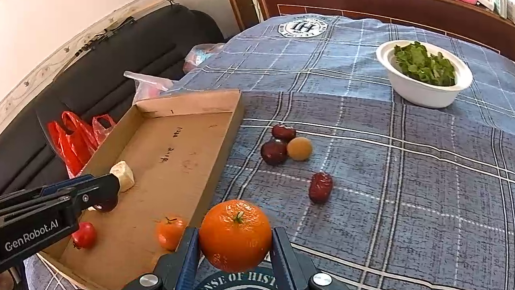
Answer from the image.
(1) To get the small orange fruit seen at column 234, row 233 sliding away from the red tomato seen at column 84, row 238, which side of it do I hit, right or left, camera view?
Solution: left
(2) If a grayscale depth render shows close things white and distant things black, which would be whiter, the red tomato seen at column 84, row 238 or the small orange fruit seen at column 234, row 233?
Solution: the small orange fruit
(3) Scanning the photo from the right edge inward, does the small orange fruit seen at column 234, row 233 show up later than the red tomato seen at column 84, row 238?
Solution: no
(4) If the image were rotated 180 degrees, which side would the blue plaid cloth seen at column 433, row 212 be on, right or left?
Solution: left
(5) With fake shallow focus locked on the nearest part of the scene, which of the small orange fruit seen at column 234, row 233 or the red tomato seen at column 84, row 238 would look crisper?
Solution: the small orange fruit
